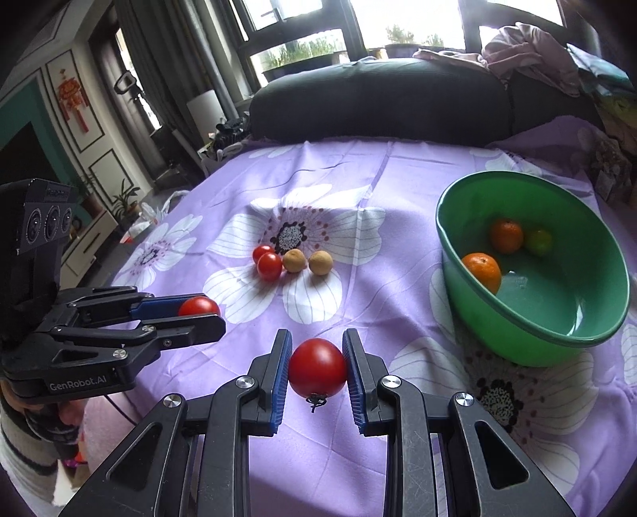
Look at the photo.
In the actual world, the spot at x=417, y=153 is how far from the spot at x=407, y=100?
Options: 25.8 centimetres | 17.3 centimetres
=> 17.3 centimetres
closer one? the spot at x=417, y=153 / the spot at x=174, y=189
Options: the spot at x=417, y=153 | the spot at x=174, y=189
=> the spot at x=417, y=153
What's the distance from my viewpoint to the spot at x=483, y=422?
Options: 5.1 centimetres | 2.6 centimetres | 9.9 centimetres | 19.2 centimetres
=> 5.1 centimetres
